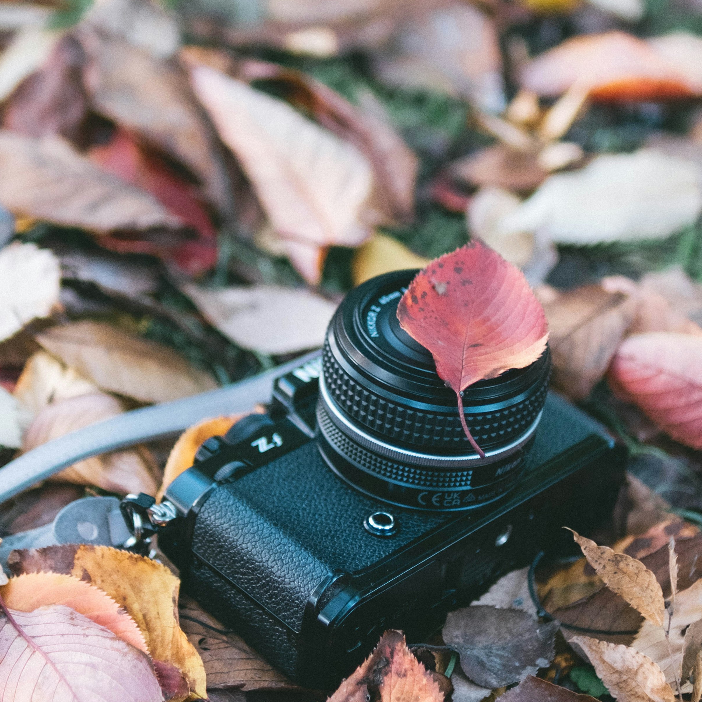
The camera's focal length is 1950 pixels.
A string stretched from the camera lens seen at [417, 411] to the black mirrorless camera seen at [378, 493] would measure 38 millimeters.
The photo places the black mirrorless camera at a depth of 592 millimeters.
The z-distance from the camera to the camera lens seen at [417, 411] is 567 millimeters.
